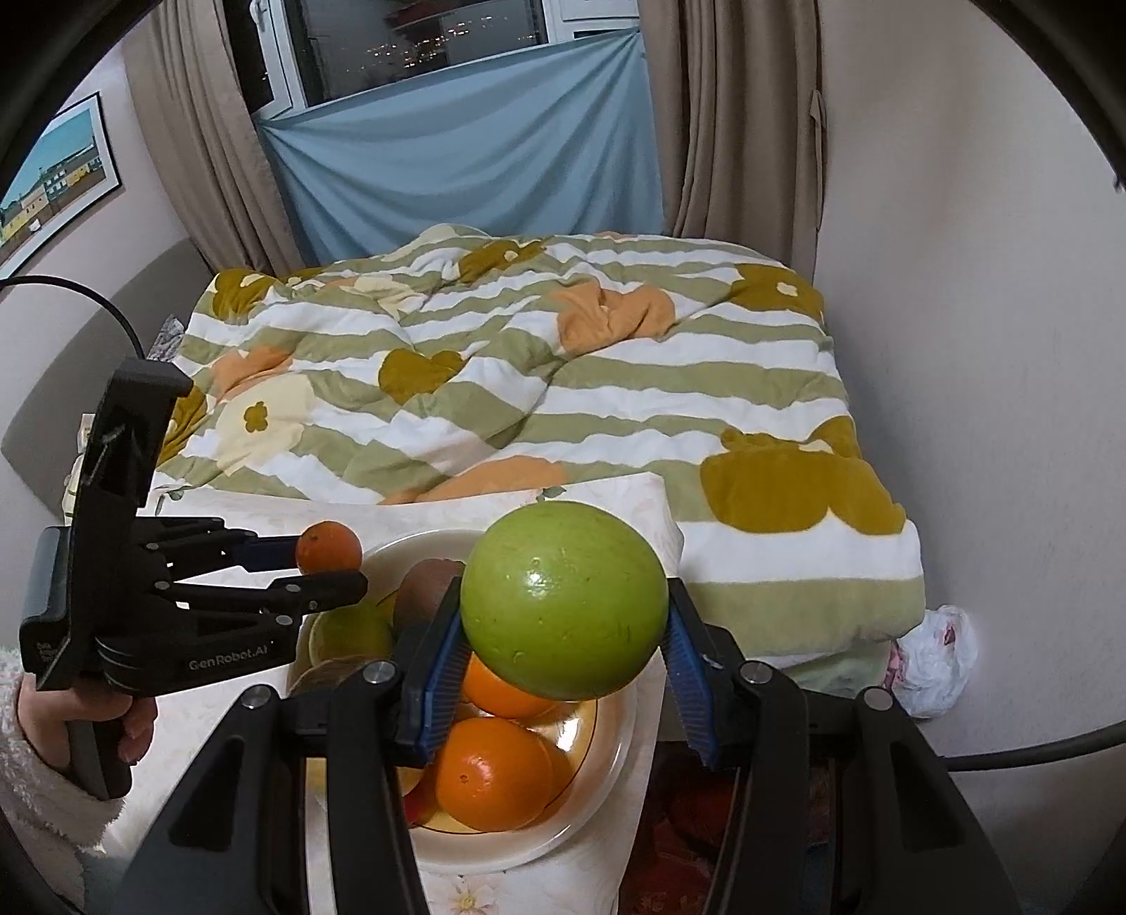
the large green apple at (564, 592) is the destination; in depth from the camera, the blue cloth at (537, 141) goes closer
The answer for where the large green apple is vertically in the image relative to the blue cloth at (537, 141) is down.
